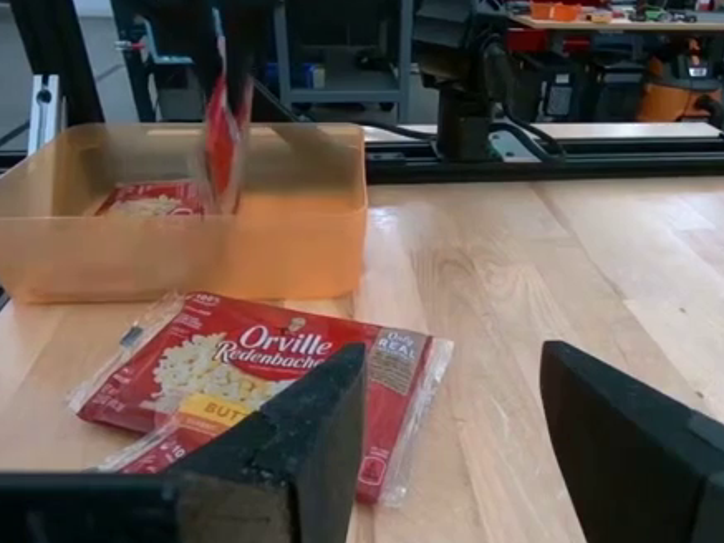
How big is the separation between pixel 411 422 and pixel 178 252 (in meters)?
0.178

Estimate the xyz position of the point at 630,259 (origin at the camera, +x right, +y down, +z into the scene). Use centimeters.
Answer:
(20.9, -1.0, 40.3)

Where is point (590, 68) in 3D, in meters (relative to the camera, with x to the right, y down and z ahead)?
(1.139, -1.010, 2.586)

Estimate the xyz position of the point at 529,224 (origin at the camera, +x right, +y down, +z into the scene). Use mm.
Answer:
(144, -41, 452)

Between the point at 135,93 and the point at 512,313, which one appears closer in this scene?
the point at 512,313

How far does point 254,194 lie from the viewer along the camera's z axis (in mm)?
492

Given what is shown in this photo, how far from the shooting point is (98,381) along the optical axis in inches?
11.48

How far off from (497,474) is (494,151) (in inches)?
14.73

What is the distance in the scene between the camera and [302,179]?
19.51 inches

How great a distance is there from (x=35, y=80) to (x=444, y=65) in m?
0.344

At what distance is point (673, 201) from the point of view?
0.491 m

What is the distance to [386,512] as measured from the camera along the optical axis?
231mm

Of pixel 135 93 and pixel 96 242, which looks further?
pixel 135 93

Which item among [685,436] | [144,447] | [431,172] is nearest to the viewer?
[685,436]

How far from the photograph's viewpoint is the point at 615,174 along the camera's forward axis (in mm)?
534

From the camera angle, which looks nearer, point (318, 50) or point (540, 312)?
point (540, 312)

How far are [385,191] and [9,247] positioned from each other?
300 mm

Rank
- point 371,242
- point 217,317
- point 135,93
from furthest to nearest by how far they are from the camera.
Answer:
point 135,93, point 371,242, point 217,317

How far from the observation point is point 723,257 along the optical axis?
403 mm

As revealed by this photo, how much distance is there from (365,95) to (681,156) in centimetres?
251.0

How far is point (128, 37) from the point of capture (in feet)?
7.564

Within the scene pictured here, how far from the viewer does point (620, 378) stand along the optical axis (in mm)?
83

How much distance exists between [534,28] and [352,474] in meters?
3.064
